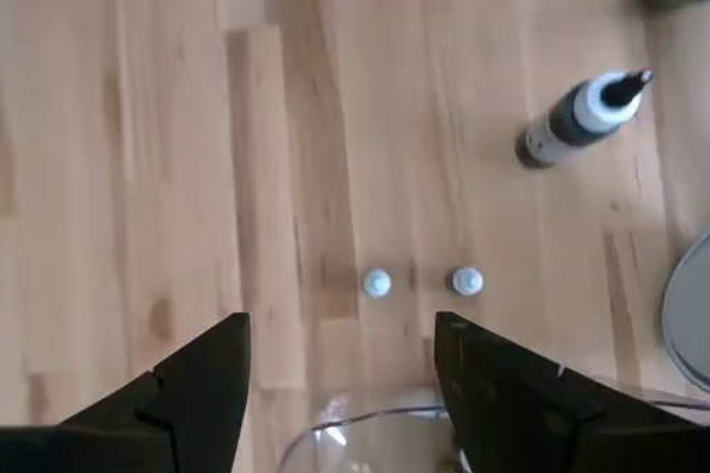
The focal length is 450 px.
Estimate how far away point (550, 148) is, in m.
0.287
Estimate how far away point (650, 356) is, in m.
0.316
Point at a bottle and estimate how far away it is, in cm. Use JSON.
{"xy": [599, 105], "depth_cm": 23.7}
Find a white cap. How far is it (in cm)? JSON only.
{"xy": [466, 278], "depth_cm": 29.4}
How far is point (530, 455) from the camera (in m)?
0.068
